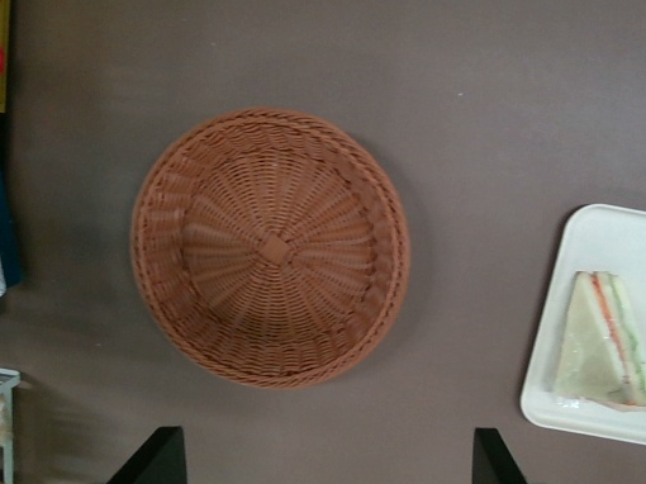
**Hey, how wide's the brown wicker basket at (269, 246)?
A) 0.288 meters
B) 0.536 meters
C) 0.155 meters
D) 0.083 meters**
A

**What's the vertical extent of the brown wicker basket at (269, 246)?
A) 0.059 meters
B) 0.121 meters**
A

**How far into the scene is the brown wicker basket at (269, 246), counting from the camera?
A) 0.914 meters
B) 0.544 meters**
B

